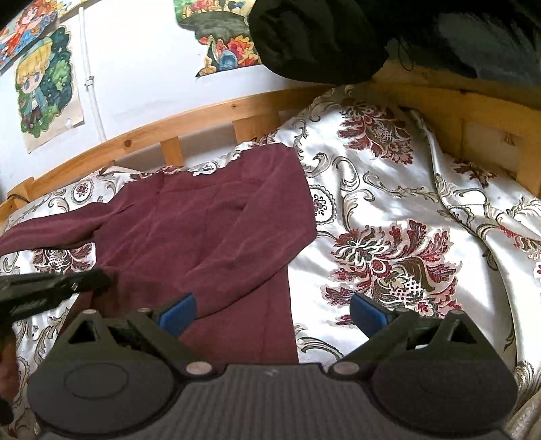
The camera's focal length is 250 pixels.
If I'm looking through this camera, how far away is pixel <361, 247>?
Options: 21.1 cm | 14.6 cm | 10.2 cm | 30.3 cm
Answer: 30.3 cm
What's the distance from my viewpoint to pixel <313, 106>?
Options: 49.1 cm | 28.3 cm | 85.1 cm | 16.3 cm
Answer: 49.1 cm
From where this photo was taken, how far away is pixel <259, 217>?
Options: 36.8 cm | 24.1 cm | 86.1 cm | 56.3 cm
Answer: 36.8 cm
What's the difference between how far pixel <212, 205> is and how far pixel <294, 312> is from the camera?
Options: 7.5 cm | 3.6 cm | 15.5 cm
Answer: 15.5 cm
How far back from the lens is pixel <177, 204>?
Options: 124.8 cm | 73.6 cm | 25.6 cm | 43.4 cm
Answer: 43.4 cm
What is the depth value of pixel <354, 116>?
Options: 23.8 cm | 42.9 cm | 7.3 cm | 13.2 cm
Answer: 42.9 cm
